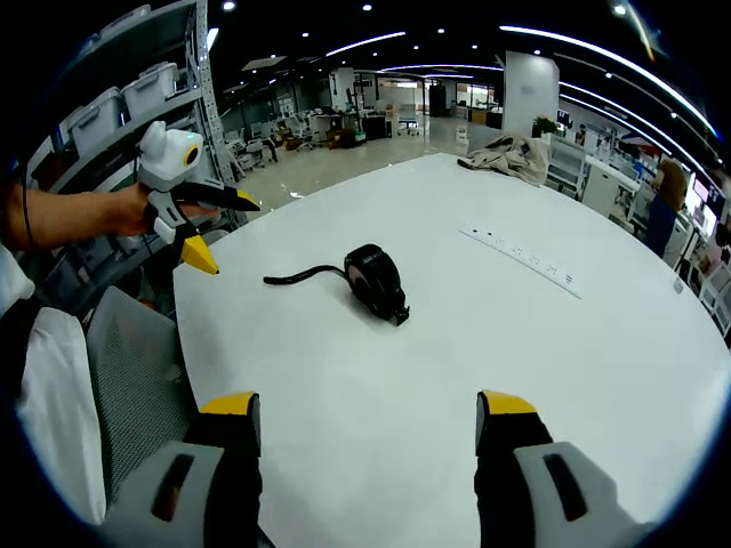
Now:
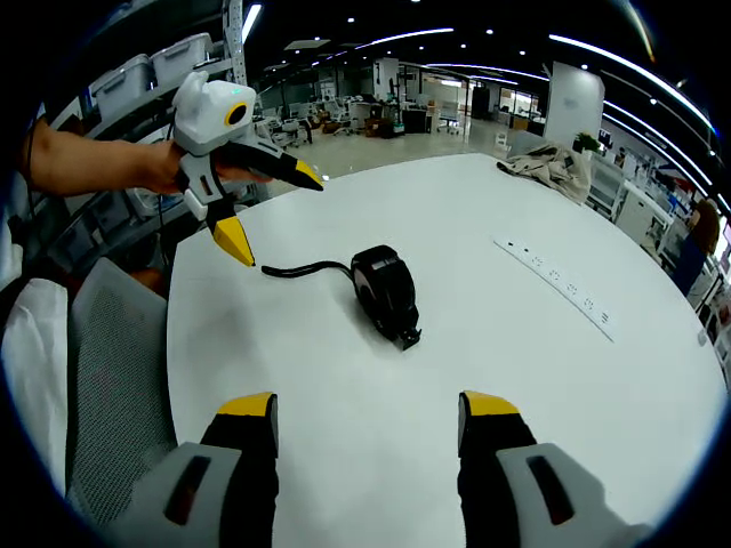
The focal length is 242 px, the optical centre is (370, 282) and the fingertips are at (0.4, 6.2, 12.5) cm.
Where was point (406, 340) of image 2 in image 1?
[399, 317]
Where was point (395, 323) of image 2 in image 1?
[388, 304]
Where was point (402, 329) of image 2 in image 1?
[394, 309]
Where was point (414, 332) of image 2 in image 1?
[403, 310]
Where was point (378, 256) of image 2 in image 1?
[366, 252]
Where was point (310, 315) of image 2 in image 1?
[313, 311]
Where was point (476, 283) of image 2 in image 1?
[449, 266]
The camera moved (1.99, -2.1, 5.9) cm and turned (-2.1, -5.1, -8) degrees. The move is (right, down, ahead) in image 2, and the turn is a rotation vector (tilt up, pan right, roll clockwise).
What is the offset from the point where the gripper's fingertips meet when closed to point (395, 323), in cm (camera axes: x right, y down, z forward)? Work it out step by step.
In image 1: (388, 304)
Lens distortion: small
With the camera's turn undone = (388, 304) rotated by (2.1, 5.1, 8) degrees = (407, 299)
Disparity in y = 299 - 323 = -24 px
Pixels from centre = 299 - 282 = 17 px
Depth = (focal length · move down - pixels from centre · move ahead) / disparity = (242 · (-2.1) - 17 · 5.9) / (-24) = (-508.2 - 100.3) / (-24) = -608.5 / (-24) = 25.4 cm
Right of the camera = (x - centre x) · depth / focal length = (395 - 370) · 25.4 / 242 = 2.6 cm
Down from the camera = (y - centre y) · depth / focal length = (323 - 282) · 25.4 / 242 = 4.3 cm
Offset = (right, down, depth) - fingertips = (2.6, 4.3, 25.4) - (0.4, 6.2, 12.5) = (2.2, -1.9, 12.9) cm
Would the fingertips close on that exact spot? no
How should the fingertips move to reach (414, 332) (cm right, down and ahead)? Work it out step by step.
In image 1: (403, 310)
Lens distortion: small
With the camera's turn undone = (403, 310) rotated by (2.1, 5.1, 8) degrees = (421, 307)
Disparity in y = 307 - 332 = -25 px
Pixels from centre = 307 - 282 = 25 px
Depth = (focal length · move down - pixels from centre · move ahead) / disparity = (242 · (-2.1) - 25 · 5.9) / (-25) = (-508.2 - 147.5) / (-25) = -655.7 / (-25) = 26.2 cm
Right of the camera ≈ 4.9 cm
Down from the camera ≈ 5.6 cm
Offset = (right, down, depth) - fingertips = (4.9, 5.6, 26.2) - (0.4, 6.2, 12.5) = (4.5, -0.6, 13.7) cm
Would the fingertips close on that exact spot? no
